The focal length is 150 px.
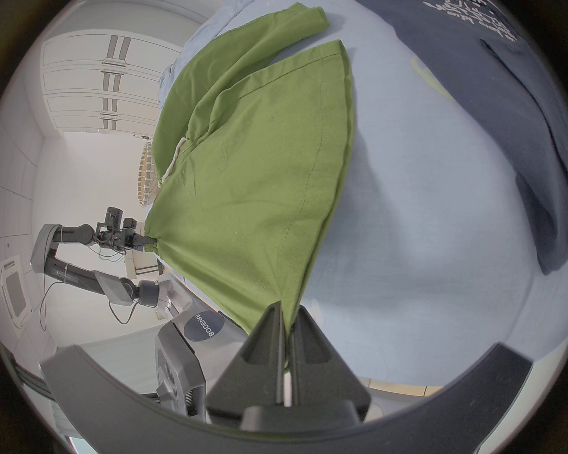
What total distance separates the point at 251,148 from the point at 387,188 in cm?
13.2

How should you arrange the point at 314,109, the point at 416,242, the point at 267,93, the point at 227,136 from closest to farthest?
the point at 416,242 → the point at 314,109 → the point at 267,93 → the point at 227,136

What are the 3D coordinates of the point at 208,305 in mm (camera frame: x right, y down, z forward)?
(-151, 158, 271)

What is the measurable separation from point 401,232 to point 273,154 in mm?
121

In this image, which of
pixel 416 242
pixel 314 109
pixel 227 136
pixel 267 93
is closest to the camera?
pixel 416 242

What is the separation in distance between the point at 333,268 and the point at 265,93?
0.185 metres

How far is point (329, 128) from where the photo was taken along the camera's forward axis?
0.100 m

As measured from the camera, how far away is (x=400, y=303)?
3.25 inches

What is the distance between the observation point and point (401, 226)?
0.084 metres

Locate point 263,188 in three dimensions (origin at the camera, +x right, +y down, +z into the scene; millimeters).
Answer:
(-19, -36, 141)

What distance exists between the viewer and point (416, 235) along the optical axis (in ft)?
0.255

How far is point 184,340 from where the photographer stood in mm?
188

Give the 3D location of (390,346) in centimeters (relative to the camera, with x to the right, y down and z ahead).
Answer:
(8.3, 9.2, 8.4)

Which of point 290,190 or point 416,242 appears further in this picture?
point 290,190

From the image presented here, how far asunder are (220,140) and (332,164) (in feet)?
0.508

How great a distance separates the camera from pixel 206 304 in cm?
27.9

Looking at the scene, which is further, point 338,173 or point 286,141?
point 286,141

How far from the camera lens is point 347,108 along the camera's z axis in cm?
9.2

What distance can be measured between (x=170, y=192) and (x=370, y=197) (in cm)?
32.7

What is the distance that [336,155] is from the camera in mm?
98

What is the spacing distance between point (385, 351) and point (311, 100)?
0.214m

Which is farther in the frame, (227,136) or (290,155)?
(227,136)

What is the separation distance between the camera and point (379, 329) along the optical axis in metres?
0.090
